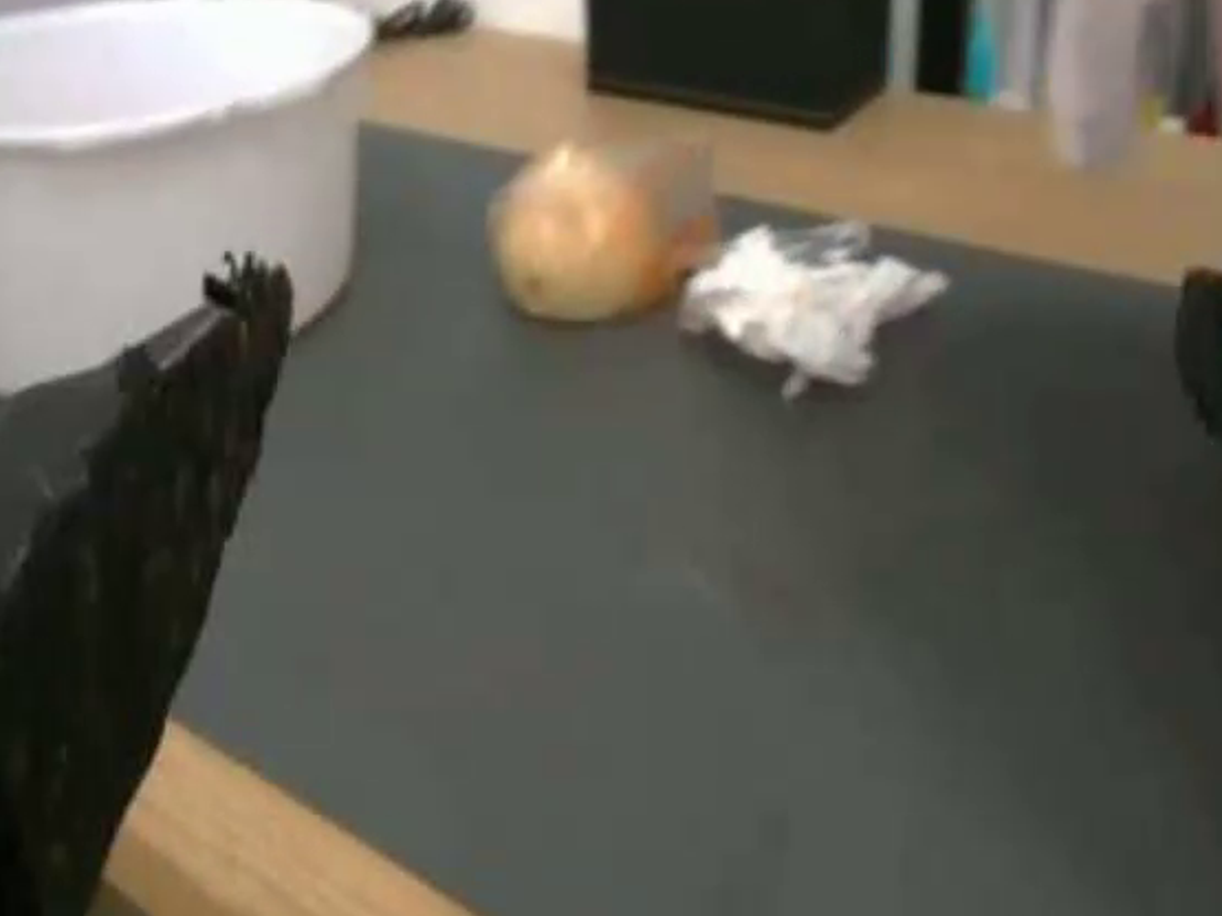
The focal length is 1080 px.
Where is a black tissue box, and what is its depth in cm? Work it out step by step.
Location: (754, 14)
Opposite edges: (585, 4), (888, 26)
Size in the image = sqrt((888 - 585)^2 + (26 - 4)^2) = 304 px
True size ≈ 22.3 cm
Depth = focal length * true size / size in the image = 1080 * 22.3 / 304 = 79.2 cm
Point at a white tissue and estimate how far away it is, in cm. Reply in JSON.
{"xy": [798, 300], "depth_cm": 44.3}
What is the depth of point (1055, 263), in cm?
55.0
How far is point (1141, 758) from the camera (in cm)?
29.5
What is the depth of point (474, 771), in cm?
29.8
